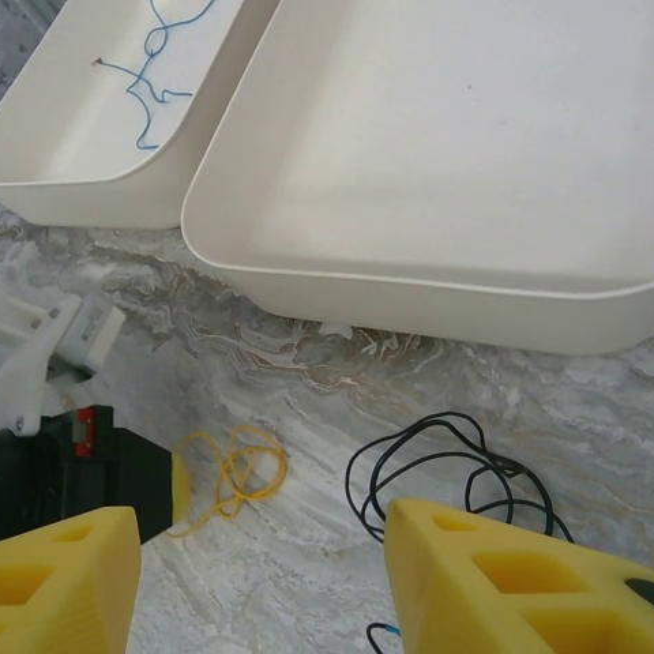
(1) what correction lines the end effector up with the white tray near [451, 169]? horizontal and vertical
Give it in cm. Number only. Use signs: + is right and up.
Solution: (12.2, 2.0)
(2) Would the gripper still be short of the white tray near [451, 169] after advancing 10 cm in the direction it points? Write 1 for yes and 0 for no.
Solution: 1
